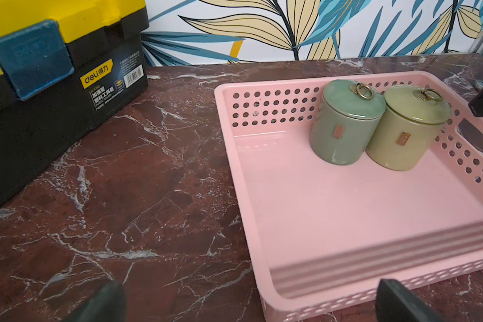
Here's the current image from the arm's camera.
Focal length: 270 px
Left or right: which way must the jaws travel to line up with the yellow toolbox located at (7, 54)?
Left
What's the sideways correction so the jaws line up with the olive canister located at (351, 109)?
Right: 12.4 centimeters
Is the pink basket located at (343, 226) left or right of the robot hand?
Right
